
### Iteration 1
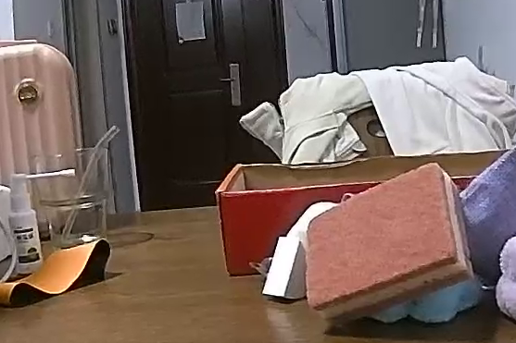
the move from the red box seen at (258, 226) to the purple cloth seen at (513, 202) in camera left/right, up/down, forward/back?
16.0 cm right, 1.0 cm up and 15.5 cm back

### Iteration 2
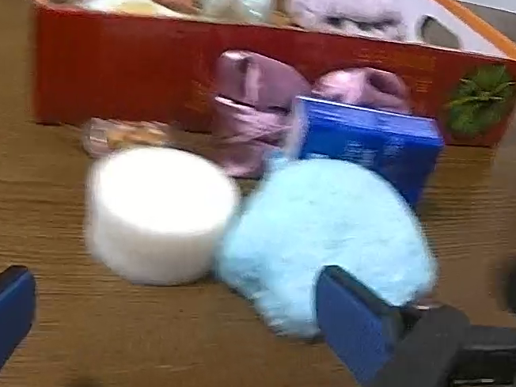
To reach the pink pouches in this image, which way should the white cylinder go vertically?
Up
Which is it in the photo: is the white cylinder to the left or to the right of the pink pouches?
Left
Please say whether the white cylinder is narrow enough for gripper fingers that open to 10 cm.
Yes
